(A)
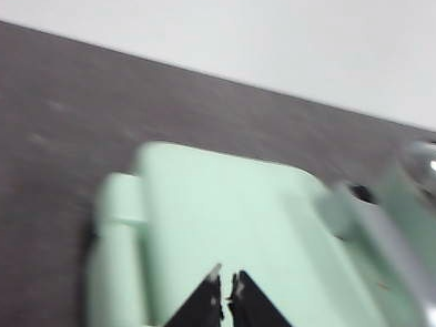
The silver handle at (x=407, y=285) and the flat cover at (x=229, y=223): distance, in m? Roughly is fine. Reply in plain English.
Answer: Best guess: 0.11 m.
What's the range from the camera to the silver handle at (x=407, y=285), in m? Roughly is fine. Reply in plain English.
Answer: Approximately 0.29 m.
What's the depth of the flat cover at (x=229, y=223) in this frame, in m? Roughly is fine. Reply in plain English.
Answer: It's 0.33 m away.
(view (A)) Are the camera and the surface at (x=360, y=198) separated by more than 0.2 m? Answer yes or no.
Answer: Yes.
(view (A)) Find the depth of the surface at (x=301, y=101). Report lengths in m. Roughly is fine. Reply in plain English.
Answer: I'd say 0.83 m.
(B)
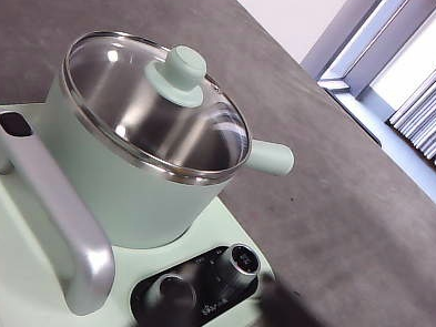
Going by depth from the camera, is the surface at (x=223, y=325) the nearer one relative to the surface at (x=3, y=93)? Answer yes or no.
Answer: Yes.
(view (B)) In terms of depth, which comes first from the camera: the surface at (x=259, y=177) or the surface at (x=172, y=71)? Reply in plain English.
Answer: The surface at (x=172, y=71) is in front.
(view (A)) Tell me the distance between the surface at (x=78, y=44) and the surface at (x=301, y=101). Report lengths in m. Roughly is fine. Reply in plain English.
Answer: Approximately 0.36 m.
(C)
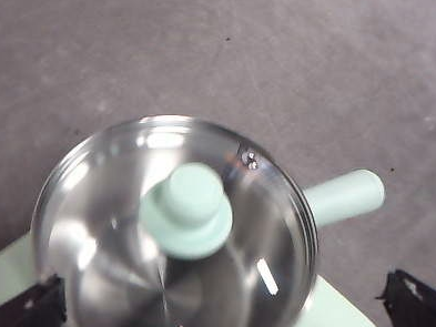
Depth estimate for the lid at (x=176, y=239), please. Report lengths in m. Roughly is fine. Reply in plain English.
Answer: 0.25 m or so.
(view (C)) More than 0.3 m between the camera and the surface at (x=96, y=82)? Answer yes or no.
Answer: Yes.
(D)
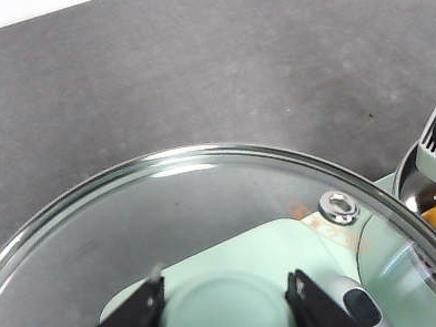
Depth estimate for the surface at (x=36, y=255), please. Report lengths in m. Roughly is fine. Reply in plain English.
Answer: 0.15 m or so.
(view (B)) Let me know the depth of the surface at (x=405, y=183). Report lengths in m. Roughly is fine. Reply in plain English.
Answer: 0.91 m, roughly.
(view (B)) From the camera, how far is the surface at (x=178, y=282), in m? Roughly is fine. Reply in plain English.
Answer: Looks like 0.37 m.
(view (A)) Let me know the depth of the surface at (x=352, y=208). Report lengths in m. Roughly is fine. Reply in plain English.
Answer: 0.34 m or so.
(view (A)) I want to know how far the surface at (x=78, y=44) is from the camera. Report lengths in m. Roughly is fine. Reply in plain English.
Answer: 0.69 m, roughly.
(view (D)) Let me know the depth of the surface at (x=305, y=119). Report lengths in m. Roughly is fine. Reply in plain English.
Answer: The depth is 0.52 m.
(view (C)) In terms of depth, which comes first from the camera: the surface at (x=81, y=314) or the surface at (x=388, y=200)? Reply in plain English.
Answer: I'd say the surface at (x=81, y=314).
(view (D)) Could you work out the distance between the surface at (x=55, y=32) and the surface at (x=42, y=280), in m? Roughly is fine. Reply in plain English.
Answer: Estimated: 0.48 m.
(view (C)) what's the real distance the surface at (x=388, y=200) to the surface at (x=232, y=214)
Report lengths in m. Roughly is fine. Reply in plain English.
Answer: My estimate is 0.27 m.
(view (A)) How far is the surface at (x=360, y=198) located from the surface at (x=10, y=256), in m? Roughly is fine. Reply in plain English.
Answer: About 0.25 m apart.
